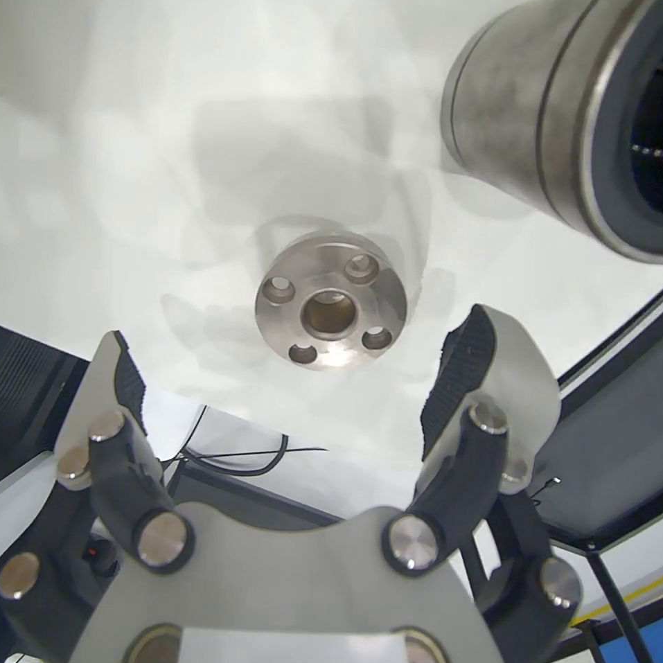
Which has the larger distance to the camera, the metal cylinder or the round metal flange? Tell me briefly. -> I'd go with the round metal flange.
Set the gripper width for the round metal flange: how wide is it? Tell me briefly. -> roughly 52 millimeters
